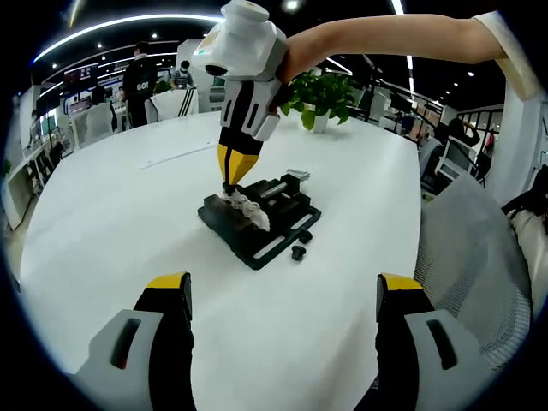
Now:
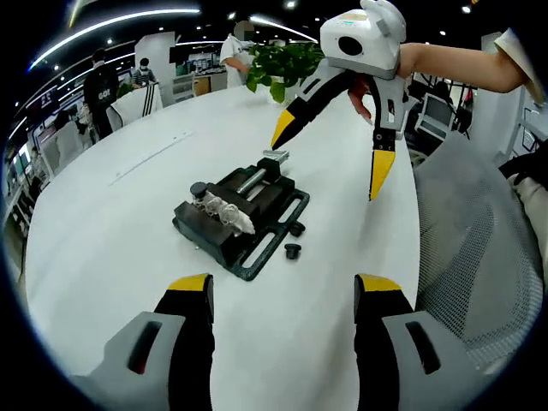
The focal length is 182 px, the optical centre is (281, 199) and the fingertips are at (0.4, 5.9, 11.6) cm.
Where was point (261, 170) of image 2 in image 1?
[283, 184]
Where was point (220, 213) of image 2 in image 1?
[244, 208]
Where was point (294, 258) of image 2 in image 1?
[298, 259]
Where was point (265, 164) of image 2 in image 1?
[287, 179]
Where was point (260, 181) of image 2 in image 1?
[280, 193]
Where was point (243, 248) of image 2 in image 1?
[257, 242]
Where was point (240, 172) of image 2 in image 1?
[264, 183]
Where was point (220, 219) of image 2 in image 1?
[243, 213]
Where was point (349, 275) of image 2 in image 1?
[348, 281]
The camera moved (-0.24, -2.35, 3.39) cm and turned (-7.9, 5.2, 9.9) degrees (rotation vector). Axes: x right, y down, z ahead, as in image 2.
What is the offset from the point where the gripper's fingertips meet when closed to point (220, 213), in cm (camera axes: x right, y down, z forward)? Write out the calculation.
Same point in image 1: (244, 208)
Lens distortion: small
Without the rotation = (244, 208) rotated by (7.9, -5.2, -9.9) degrees = (226, 191)
Parallax in y = 191 − 213 = -22 px
Pixels from centre = 191 − 199 = -8 px
Depth = (focal length × move down − pixels from centre × move ahead) / parallax = (182 × (-2.35) − (-8) × 3.39) / (-22) = (-427.7 − (-27.12)) / (-22) = -400.58 / (-22) = 18.2 cm
Right of the camera ≈ -6.3 cm
Down from the camera ≈ 1.5 cm
Offset = (right, down, depth) − fingertips = (-6.3, 1.5, 18.2) − (0.4, 5.9, 11.6) = (-6.7, -4.4, 6.6) cm
If I closed now, would that point be between the fingertips? no
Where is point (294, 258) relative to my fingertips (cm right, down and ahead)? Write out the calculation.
Same point in image 1: (298, 259)
Lens distortion: small
Without the rotation = (298, 259) rotated by (7.9, -5.2, -9.9) degrees = (289, 230)
Parallax in y = 230 − 258 = -28 px
Pixels from centre = 230 − 199 = 31 px
Depth = (focal length × move down − pixels from centre × move ahead) / parallax = (182 × (-2.35) − 31 × 3.39) / (-28) = (-427.7 − 105.09) / (-28) = -532.79 / (-28) = 19.0 cm
Right of the camera ≈ 1.4 cm
Down from the camera ≈ 6.4 cm
Offset = (right, down, depth) − fingertips = (1.4, 6.4, 19.0) − (0.4, 5.9, 11.6) = (1.0, 0.5, 7.4) cm
If I closed now, would that point be between the fingertips? no
